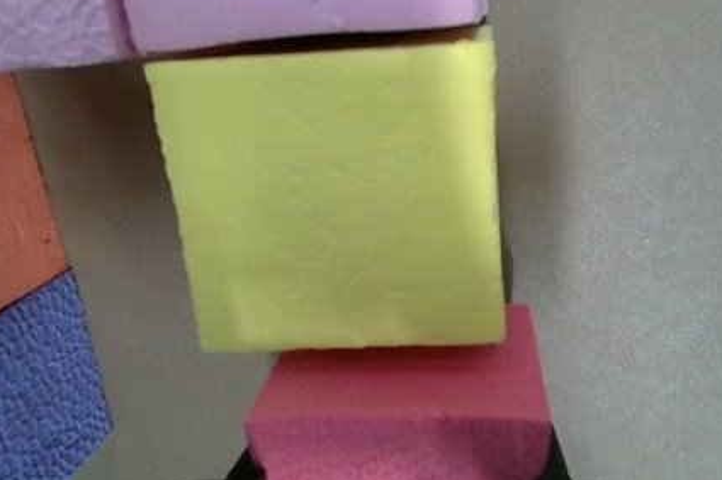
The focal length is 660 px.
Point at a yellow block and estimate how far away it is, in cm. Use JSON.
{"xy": [333, 173], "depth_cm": 12.2}
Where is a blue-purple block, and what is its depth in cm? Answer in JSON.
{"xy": [5, 411], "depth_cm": 17.1}
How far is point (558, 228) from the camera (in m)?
0.184
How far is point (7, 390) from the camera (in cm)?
17.2
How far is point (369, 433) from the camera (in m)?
0.128
